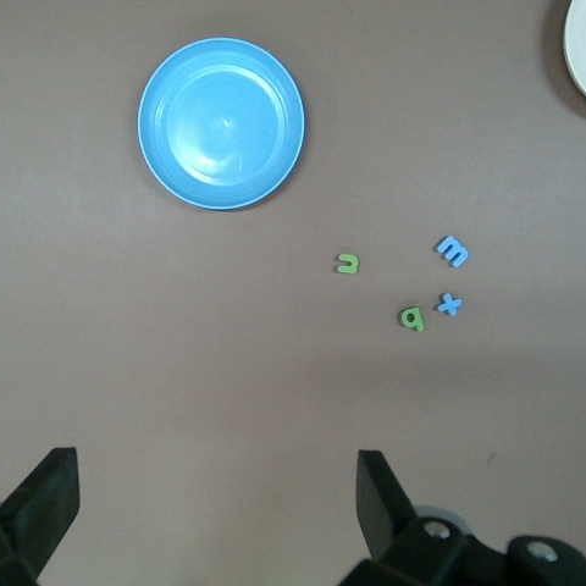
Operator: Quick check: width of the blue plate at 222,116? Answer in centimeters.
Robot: Approximately 19.9 centimeters.
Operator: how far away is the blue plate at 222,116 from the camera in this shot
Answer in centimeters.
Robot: Approximately 58.1 centimeters.
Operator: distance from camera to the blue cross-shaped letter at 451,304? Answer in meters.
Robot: Approximately 0.601 meters.
